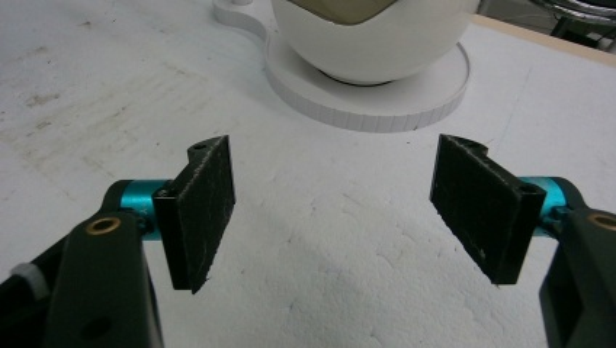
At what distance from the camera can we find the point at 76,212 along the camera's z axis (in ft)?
0.564

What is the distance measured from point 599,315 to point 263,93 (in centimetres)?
22.2

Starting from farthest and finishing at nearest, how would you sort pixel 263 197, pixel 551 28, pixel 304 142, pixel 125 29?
pixel 551 28 > pixel 125 29 > pixel 304 142 > pixel 263 197

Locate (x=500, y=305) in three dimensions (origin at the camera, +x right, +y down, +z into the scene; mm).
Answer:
(91, 62, 147)

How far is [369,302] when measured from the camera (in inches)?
5.77

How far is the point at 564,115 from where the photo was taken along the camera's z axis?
235 mm

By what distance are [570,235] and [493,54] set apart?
27.4 cm

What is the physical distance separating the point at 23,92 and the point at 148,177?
0.142 m

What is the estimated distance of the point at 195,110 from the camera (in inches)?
8.91

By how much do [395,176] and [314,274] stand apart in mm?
80

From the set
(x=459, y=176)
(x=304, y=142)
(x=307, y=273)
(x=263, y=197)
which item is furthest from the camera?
(x=304, y=142)

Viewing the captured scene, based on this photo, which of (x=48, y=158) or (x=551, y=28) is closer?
(x=48, y=158)

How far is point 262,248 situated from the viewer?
0.531ft

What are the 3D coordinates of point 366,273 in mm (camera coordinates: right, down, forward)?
(29, 49, 155)

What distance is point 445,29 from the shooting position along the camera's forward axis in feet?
0.582

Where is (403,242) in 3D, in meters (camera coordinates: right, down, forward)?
(0.050, 0.037, 0.166)

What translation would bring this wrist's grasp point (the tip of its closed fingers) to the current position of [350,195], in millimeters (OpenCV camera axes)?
(16, 6, 72)

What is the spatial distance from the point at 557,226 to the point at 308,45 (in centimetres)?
16.1

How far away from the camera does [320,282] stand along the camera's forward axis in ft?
0.499

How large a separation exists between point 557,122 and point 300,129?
18.9 cm

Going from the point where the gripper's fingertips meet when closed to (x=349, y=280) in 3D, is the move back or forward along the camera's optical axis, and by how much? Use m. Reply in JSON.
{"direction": "forward", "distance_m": 0.040}

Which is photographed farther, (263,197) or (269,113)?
(269,113)

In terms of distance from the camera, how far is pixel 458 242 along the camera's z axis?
0.547ft

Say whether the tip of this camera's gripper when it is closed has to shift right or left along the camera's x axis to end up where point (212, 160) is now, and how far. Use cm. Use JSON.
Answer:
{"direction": "left", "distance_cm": 3.7}

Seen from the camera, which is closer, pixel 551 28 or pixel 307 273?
pixel 307 273

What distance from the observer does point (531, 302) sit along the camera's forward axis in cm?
14.9

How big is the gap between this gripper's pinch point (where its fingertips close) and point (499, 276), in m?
0.055
